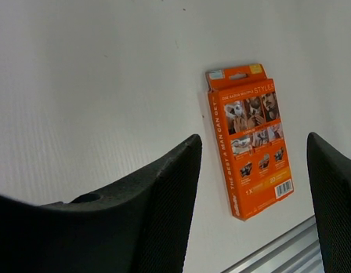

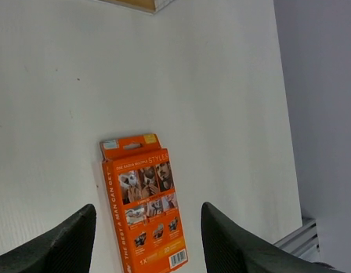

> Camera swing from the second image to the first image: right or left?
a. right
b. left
b. left
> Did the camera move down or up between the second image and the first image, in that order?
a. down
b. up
a. down
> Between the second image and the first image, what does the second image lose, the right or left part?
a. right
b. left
b. left
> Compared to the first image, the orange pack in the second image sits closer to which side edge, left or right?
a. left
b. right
a. left
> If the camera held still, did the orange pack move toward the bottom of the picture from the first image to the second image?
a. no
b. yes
b. yes
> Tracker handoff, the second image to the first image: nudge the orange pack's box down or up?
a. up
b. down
a. up
